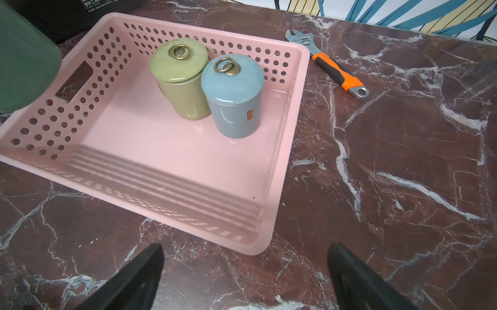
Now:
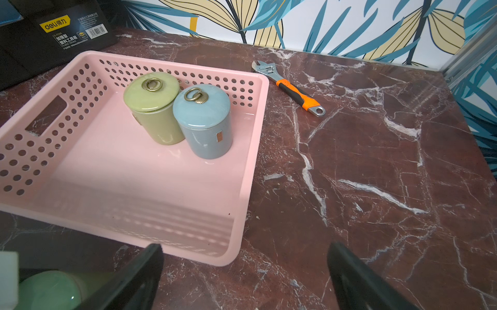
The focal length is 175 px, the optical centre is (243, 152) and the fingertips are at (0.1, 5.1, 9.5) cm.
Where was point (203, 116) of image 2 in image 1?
[233, 90]
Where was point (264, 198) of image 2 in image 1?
[292, 184]
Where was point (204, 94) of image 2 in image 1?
[236, 65]
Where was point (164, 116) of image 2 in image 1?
[190, 89]
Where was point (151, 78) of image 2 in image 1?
[178, 44]
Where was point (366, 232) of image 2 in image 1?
[405, 233]
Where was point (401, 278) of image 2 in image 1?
[442, 287]
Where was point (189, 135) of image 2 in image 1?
[216, 110]
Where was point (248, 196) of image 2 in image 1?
[281, 184]
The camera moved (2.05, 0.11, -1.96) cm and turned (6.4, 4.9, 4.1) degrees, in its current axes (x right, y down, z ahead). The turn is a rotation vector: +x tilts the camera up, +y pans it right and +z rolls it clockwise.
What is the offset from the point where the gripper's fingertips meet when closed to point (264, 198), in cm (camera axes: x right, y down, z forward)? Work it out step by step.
Same point in image 1: (292, 184)
Lens distortion: small
Corrected for the turn = (292, 184) rotated by (-6.4, -4.9, -4.1) degrees = (280, 201)
Parallax in x = 280 - 264 = 16 px
Pixels from centre = 280 - 243 = 37 px
Depth = (focal length * move right - pixels from centre * move ahead) / parallax = (175 * 2.05 - 37 * (-1.96)) / 16 = (358.75 - (-72.52)) / 16 = 431.27 / 16 = 27.0 cm
Right of the camera: about 3.2 cm
Down from the camera: about 6.6 cm
Offset = (right, down, depth) - fingertips = (3.2, 6.6, 27.0) - (0.1, 5.1, 9.5) = (3.1, 1.5, 17.5) cm
Is that point where the fingertips would close? no
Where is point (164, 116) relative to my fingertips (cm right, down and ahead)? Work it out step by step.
Same point in image 1: (190, 89)
Lens distortion: small
Corrected for the turn = (190, 89) rotated by (-6.4, -4.9, -4.1) degrees = (171, 113)
Parallax in x = 171 - 164 = 7 px, too small to triangulate
Depth: about 25.9 cm
Right of the camera: about -11.8 cm
Down from the camera: about -4.9 cm
Offset = (right, down, depth) - fingertips = (-11.8, -4.9, 25.9) - (0.1, 5.1, 9.5) = (-11.9, -10.0, 16.4) cm
Is that point where the fingertips would close? no
